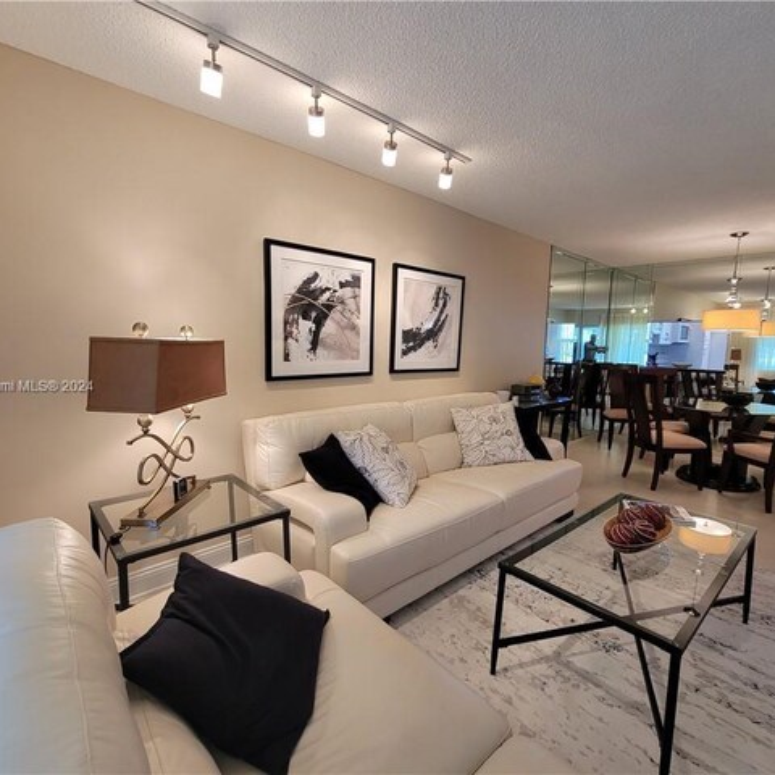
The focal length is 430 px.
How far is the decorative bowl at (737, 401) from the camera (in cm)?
403.9
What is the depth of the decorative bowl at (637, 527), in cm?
192.9
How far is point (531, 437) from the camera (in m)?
3.361
